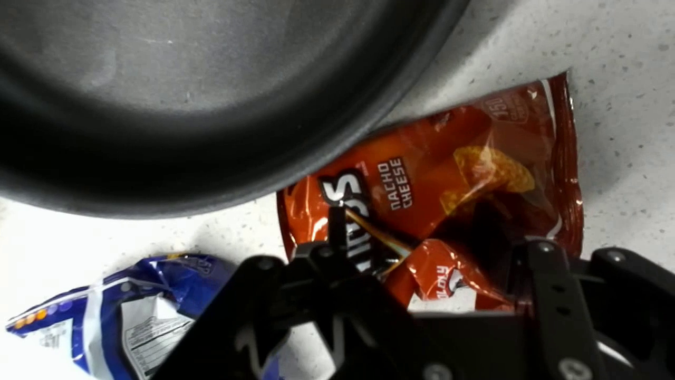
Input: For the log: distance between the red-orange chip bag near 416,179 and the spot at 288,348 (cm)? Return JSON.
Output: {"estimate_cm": 16.5}
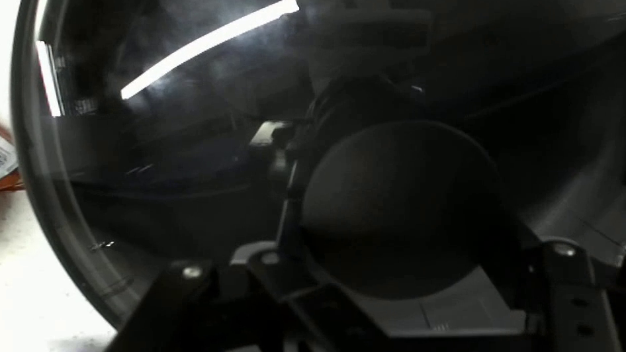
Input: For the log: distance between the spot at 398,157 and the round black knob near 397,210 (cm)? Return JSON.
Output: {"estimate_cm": 1.6}
